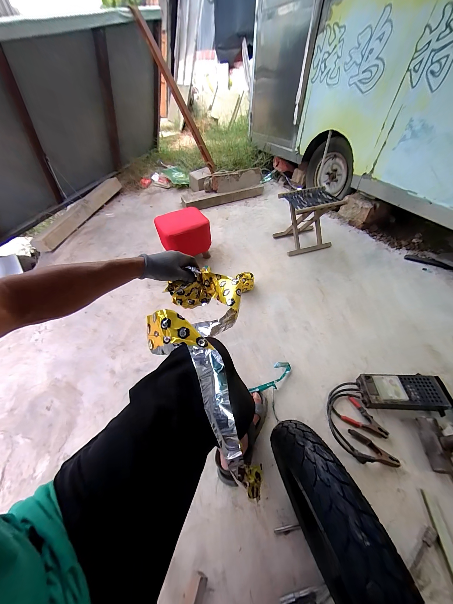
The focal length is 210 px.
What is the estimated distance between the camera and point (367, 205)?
1.445 meters

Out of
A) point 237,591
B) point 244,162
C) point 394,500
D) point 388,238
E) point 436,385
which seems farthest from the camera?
point 244,162

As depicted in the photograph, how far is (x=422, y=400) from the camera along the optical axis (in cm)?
70.3

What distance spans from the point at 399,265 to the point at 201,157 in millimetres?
1905

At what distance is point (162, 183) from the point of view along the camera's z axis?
220.7cm

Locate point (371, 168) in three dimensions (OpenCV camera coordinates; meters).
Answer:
(0.888, -0.822, 1.319)

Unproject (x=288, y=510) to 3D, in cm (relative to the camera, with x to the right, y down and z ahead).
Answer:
(17.3, 58.0, 59.8)

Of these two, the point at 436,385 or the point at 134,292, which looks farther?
the point at 134,292

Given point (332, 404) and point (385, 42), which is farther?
point (385, 42)

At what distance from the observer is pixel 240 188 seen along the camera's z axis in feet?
6.286

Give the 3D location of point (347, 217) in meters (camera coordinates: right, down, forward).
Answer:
(0.885, -0.618, 1.569)

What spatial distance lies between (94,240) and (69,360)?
3.576 ft

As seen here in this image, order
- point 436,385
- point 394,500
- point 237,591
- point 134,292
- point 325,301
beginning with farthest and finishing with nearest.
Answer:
point 134,292 > point 325,301 > point 436,385 > point 394,500 > point 237,591

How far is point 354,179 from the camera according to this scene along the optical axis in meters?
1.425

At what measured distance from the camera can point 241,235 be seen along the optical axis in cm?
155.0

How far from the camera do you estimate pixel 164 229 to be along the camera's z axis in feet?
3.931

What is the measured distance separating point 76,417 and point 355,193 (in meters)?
2.017

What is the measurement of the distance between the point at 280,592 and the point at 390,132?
6.226 ft

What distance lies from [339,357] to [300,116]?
6.066 feet

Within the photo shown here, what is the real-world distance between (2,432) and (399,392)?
1.465 m

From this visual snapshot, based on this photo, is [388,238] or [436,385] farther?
[388,238]

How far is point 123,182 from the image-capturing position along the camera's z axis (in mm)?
2194

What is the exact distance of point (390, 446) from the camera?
0.678m
